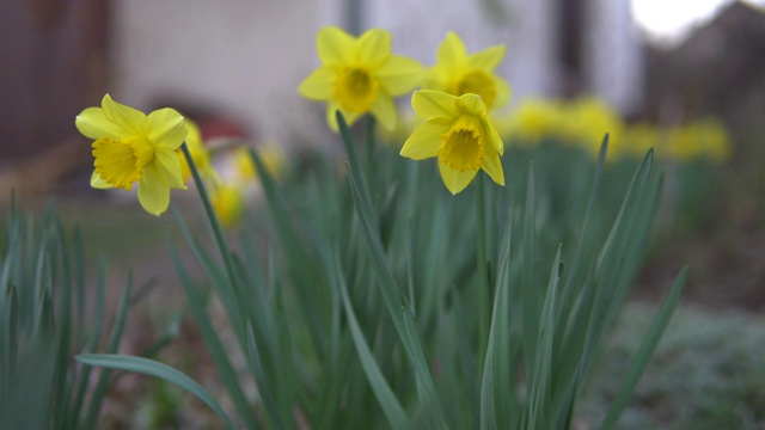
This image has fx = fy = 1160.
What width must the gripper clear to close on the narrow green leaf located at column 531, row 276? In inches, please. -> Approximately 0.4 in.
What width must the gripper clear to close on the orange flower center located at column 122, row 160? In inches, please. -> Approximately 1.3 in.
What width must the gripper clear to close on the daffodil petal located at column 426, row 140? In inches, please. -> Approximately 0.8 in.
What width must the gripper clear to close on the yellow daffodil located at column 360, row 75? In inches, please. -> Approximately 3.0 in.
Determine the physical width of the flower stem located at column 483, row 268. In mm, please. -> Something like 6 mm.
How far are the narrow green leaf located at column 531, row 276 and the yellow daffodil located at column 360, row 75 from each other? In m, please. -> Looks like 0.203 m.
